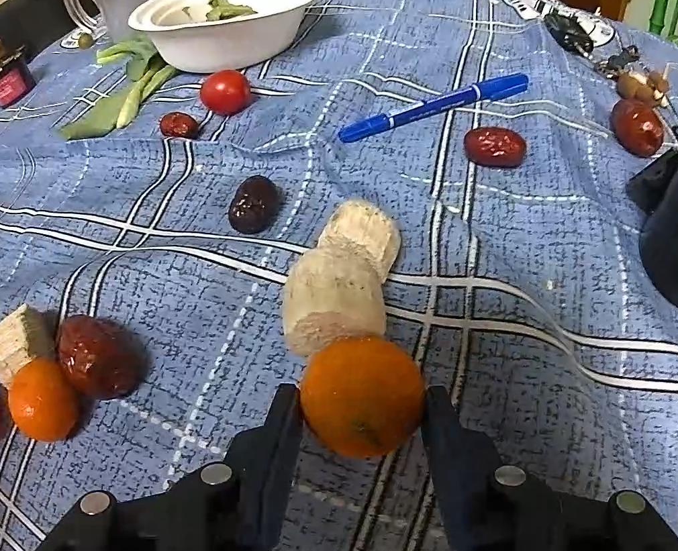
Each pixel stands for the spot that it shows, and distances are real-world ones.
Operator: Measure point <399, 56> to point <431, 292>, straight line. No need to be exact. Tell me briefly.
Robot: From point <399, 56> to point <431, 292> it is 20 cm.
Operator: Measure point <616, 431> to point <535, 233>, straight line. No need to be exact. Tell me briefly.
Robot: From point <616, 431> to point <535, 233> it is 9 cm.
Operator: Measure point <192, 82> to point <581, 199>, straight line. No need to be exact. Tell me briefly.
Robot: From point <192, 82> to point <581, 199> it is 27 cm.
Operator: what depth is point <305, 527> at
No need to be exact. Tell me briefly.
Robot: Point <305, 527> is at a depth of 11 cm.
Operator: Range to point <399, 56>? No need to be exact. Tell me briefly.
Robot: From the lens, point <399, 56> is about 26 cm away.
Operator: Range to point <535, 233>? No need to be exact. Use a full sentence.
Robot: From where the picture was taken, point <535, 233> is about 16 cm away.
